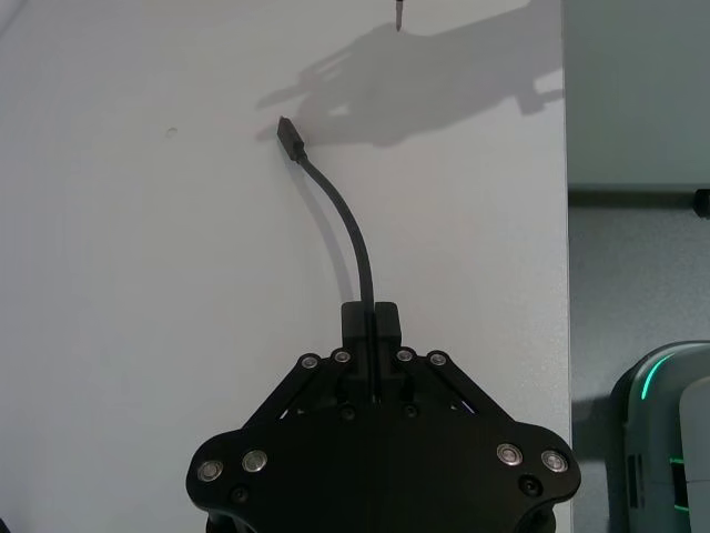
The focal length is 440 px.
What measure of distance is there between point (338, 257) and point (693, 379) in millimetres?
761

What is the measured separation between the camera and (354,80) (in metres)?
0.273

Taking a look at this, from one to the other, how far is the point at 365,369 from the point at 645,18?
2.452 feet

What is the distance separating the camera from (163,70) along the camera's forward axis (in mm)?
349

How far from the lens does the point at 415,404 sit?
0.114 m

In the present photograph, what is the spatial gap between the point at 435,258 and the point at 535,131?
0.085m

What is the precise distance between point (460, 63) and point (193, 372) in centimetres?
22.3

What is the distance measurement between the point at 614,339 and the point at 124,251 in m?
0.909

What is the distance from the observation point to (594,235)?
38.10 inches

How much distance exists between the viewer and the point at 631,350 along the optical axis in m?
0.851

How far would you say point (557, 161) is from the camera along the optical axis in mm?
205

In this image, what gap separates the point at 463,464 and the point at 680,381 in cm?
80.7

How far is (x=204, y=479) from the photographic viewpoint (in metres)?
0.096

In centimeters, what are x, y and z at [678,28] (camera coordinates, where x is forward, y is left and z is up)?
(62.8, -47.0, 34.8)

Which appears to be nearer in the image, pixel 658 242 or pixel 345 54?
pixel 345 54

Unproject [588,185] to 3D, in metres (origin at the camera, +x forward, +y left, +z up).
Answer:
(0.948, -0.513, 0.180)

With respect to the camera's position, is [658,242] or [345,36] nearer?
[345,36]

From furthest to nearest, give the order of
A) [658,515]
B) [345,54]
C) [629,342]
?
[629,342]
[658,515]
[345,54]

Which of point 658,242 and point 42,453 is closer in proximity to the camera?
point 42,453

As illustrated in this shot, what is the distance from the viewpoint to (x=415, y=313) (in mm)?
190

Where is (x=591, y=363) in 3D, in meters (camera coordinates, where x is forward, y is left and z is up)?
(0.866, -0.475, -0.190)

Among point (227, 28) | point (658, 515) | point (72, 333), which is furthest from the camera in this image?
point (658, 515)

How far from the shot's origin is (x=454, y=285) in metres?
0.192
